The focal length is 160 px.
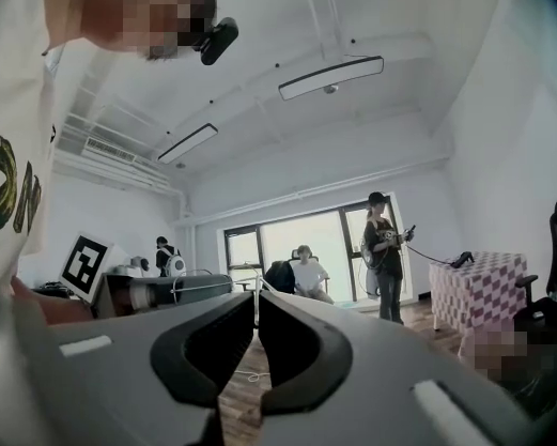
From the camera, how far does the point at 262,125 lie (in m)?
2.690

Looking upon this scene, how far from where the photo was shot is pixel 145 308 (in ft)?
0.424

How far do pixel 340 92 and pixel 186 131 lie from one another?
280.7 centimetres

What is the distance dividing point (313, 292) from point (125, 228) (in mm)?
3917

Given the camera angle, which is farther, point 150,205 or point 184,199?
point 184,199

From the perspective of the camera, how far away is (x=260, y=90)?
2.002m

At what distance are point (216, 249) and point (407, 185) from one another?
13.920 feet

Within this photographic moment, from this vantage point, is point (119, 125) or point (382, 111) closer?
point (119, 125)

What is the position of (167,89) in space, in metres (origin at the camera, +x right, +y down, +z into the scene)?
(-1.552, -1.922, 1.555)

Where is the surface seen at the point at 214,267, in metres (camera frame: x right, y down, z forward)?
(-1.530, 1.104, 3.650)

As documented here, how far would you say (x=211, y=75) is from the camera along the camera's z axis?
158.2 cm

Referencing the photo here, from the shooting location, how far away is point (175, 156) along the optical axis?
7.735 feet

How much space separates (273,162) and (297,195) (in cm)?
88.8

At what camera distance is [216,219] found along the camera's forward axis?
3.714 metres

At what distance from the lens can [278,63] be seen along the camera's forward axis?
1.618 m

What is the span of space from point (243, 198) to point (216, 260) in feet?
5.379

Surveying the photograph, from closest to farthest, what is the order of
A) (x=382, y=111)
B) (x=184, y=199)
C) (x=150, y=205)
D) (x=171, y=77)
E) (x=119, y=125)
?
1. (x=171, y=77)
2. (x=119, y=125)
3. (x=382, y=111)
4. (x=150, y=205)
5. (x=184, y=199)

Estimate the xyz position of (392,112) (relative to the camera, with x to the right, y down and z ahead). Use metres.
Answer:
(2.317, -2.109, 2.475)

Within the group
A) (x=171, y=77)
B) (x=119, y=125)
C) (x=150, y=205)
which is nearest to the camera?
(x=171, y=77)

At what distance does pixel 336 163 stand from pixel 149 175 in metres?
3.975

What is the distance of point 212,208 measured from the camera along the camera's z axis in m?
3.538

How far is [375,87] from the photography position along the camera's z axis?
6.613ft

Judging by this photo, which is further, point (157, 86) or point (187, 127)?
point (187, 127)
